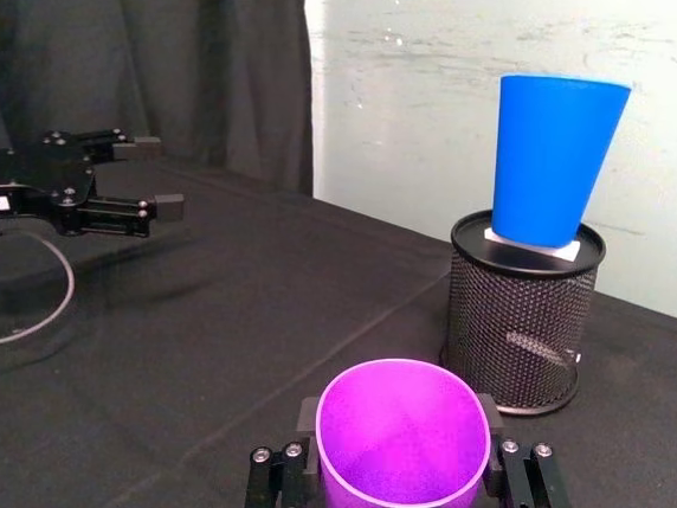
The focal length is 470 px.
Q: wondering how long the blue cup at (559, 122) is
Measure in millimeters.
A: 82
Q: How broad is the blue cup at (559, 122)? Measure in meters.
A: 0.049
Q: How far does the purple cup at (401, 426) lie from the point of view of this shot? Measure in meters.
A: 0.167
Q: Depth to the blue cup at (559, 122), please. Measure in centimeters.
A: 21.5
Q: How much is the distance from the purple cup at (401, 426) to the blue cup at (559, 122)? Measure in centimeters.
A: 15.4
